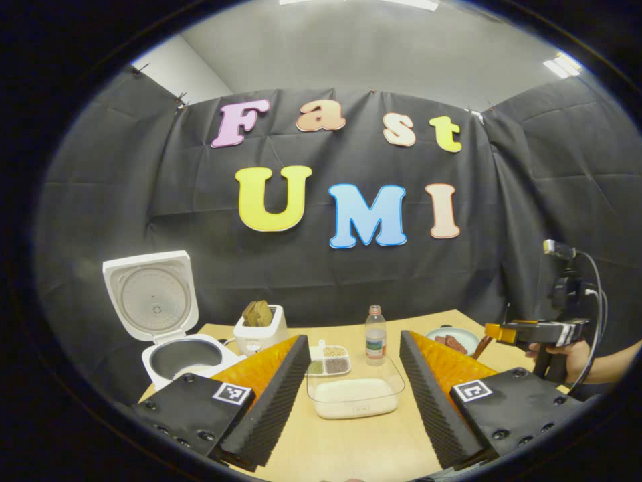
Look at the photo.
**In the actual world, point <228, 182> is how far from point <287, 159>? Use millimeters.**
307

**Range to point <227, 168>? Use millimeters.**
920

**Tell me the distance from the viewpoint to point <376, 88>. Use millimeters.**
921

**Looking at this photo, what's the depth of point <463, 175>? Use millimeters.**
940

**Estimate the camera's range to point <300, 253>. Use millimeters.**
957

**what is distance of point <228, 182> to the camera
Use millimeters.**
923

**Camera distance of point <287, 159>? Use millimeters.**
935

